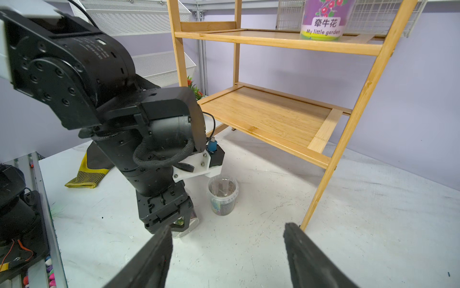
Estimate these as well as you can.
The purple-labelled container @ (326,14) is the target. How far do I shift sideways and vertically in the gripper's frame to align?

12.0 cm to the right; 12.9 cm up.

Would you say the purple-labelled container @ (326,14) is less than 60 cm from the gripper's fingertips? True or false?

True.

